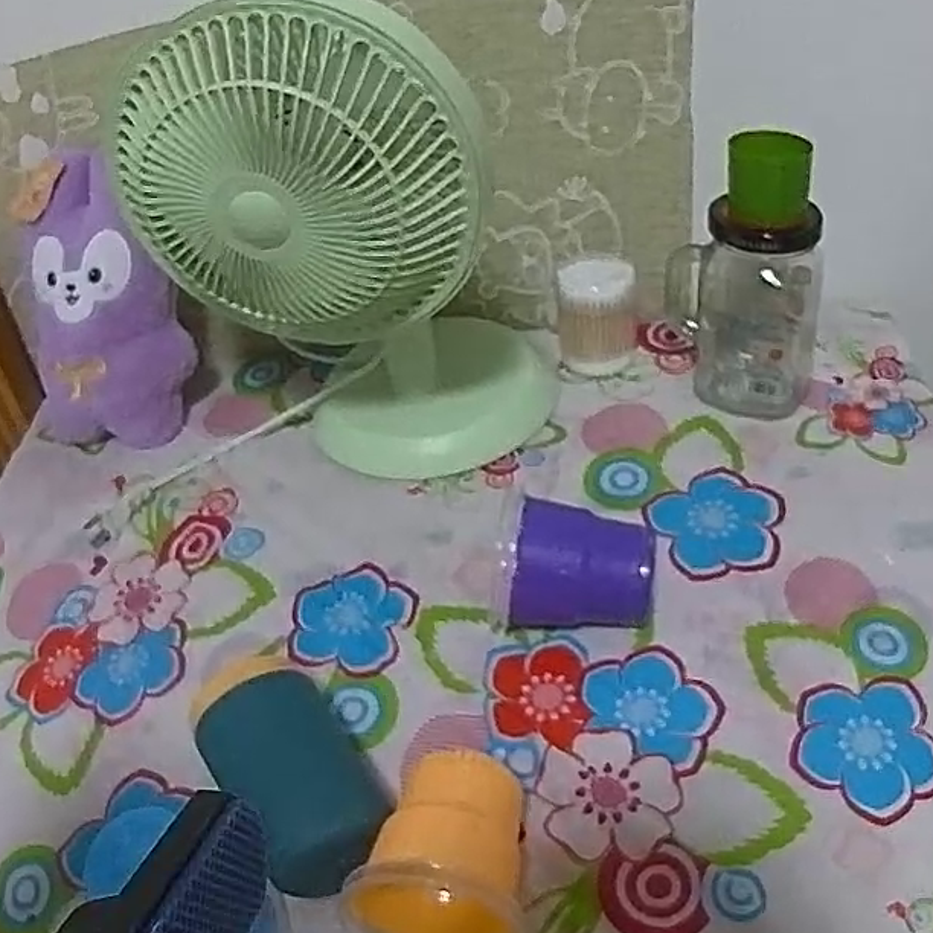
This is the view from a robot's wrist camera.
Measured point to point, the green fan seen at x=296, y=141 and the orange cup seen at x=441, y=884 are 34 cm apart.
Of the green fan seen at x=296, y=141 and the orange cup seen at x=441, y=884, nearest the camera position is the orange cup.
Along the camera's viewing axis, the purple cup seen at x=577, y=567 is 47 cm out.
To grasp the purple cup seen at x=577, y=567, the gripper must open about 8 cm.
